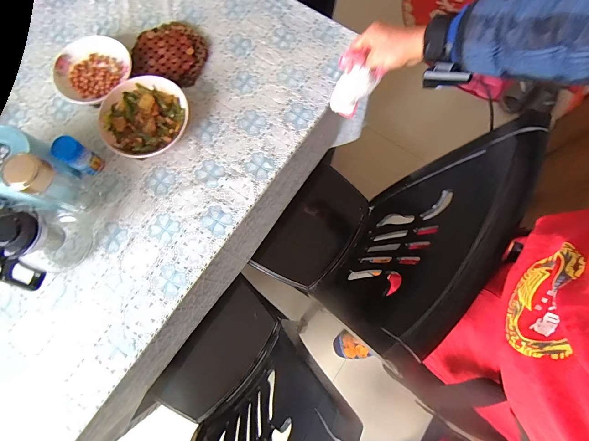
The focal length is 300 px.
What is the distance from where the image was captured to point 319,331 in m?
1.302

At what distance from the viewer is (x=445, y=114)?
4.259 ft

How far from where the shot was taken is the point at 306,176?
92.4 centimetres

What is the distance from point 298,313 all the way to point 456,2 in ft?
6.520

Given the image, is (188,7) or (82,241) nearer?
(82,241)

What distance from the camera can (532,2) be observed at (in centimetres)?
33.5

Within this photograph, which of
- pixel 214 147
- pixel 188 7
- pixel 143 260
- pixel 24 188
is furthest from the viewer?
pixel 188 7

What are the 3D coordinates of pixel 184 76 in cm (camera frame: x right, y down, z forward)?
(-25.7, -33.9, 70.4)

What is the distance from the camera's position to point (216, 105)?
27.49 inches

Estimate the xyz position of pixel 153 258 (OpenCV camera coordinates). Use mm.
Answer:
(-287, 76, 610)

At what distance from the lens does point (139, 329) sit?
22.84 inches

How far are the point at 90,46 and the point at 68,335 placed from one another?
0.637 metres

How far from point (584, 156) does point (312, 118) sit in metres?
1.094

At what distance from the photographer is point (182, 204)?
2.090 ft

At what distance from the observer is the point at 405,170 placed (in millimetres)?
1484

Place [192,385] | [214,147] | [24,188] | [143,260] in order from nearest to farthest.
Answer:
[24,188] < [143,260] < [214,147] < [192,385]

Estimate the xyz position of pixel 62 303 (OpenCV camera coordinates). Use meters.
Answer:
(-0.454, 0.162, 0.588)

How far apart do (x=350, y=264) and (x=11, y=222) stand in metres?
0.730

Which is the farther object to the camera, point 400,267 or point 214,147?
point 214,147

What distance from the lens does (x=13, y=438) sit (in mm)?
534

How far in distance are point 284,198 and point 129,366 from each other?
0.514m

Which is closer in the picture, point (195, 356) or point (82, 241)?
point (82, 241)

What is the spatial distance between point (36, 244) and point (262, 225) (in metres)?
0.463
